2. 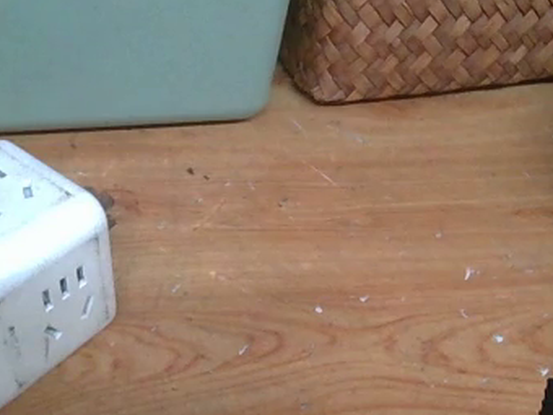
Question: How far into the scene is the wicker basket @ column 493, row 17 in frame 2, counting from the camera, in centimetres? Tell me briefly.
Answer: Its depth is about 33.3 centimeters.

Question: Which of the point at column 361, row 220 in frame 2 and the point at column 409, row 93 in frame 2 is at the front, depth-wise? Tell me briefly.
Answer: The point at column 361, row 220 in frame 2 is closest.

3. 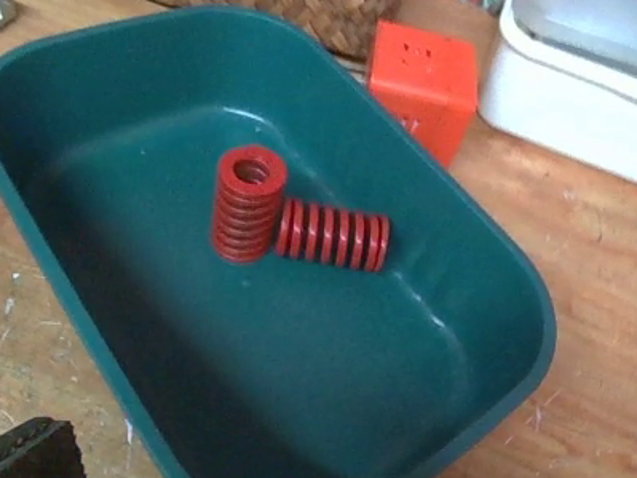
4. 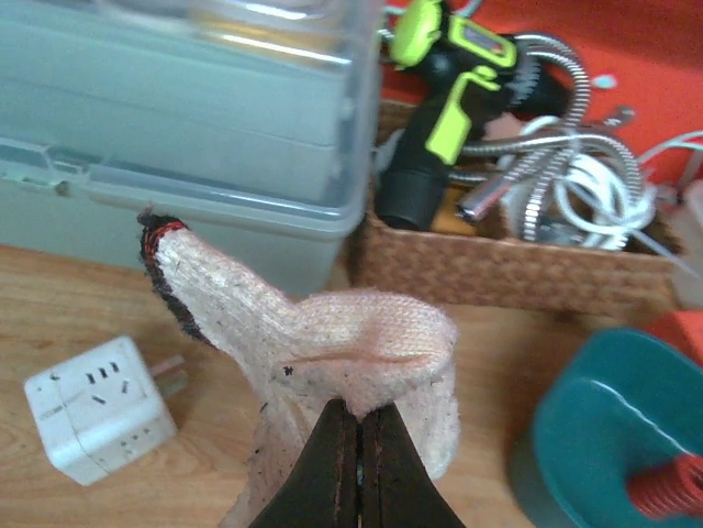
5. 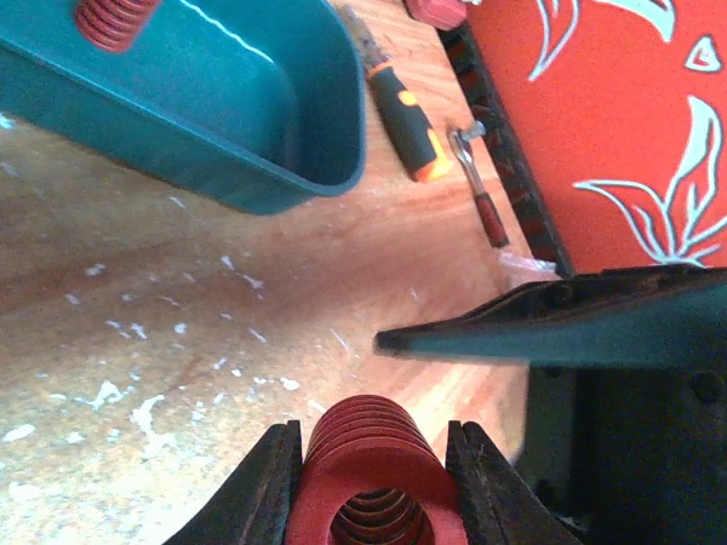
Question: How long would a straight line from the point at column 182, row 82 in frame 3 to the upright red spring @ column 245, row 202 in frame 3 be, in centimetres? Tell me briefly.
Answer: It's about 10.5 centimeters.

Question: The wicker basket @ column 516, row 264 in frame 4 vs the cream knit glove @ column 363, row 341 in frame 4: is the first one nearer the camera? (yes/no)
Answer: No

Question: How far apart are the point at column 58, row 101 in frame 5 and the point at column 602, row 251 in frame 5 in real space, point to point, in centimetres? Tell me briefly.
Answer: Roughly 66.7 centimeters in a straight line.

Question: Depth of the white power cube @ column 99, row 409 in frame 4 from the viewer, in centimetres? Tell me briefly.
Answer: Close to 22.7 centimeters.

